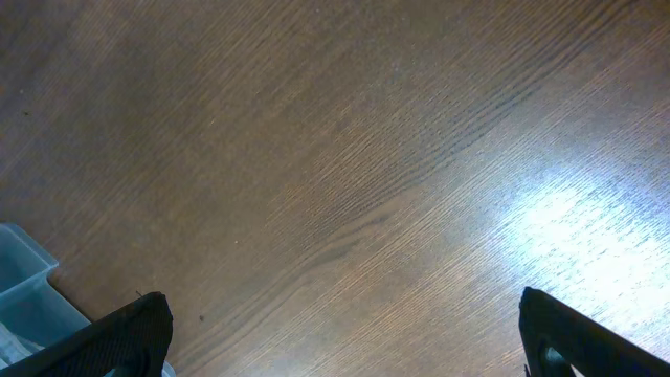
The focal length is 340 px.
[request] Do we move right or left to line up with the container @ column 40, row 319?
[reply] Left.
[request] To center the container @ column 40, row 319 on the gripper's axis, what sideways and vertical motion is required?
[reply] Left 29.2 cm, then down 18.9 cm.
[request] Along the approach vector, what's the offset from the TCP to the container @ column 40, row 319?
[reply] About 17.7 cm.
